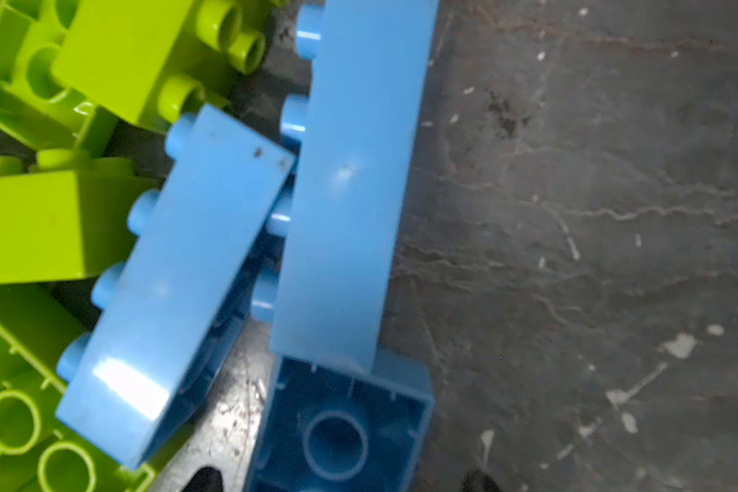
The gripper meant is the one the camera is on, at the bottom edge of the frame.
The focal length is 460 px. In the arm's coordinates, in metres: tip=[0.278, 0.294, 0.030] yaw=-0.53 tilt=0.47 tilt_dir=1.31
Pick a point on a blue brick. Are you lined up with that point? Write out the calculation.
Blue brick: at (141, 371)
Going straight down, the gripper lands at: (352, 443)
Error right in the picture ≈ -0.036 m
Error up in the picture ≈ 0.025 m
Picture right, in the arm's axes = (cos(yaw), sin(yaw)) = (cos(-0.53), sin(-0.53)) = (0.863, -0.506)
Picture up, in the arm's axes = (-sin(yaw), cos(yaw)) = (0.506, 0.863)
Move = error right * picture right + error up * picture up = -0.036 * (0.863, -0.506) + 0.025 * (0.506, 0.863) = (-0.018, 0.040) m
New position = tip + move = (0.278, 0.294) + (-0.018, 0.040) = (0.260, 0.334) m
Length of the move = sqrt((-0.018)^2 + 0.040^2) = 0.044 m
Lined up (within 0.02 m)? 0.044 >= 0.02, so no
